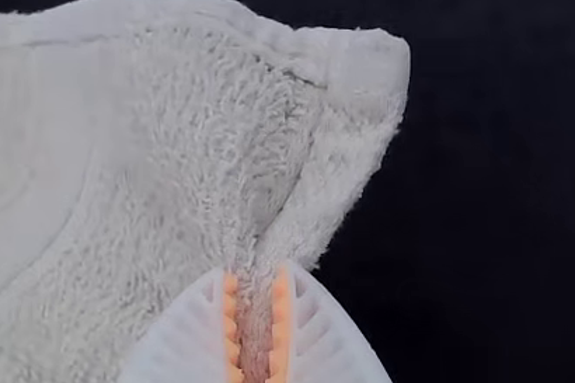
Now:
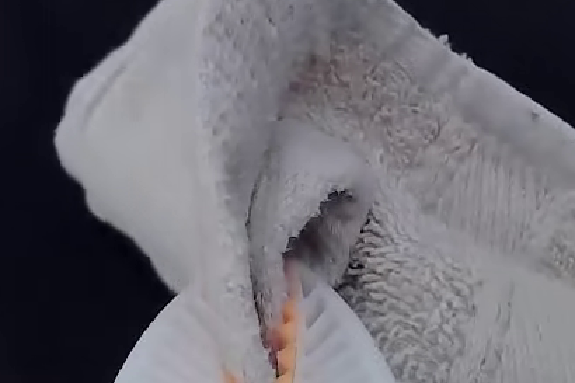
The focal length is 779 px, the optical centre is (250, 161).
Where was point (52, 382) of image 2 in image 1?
out of view
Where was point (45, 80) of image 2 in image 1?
out of view
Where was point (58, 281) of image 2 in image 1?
out of view
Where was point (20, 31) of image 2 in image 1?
out of view
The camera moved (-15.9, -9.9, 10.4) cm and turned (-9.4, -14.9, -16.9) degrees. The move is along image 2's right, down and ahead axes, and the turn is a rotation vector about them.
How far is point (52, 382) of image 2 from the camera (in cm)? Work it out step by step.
Match in image 1: out of view, so can't triangulate
Depth: about 25.9 cm
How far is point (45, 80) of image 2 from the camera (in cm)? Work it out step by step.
Match in image 1: out of view, so can't triangulate
Depth: about 31.4 cm
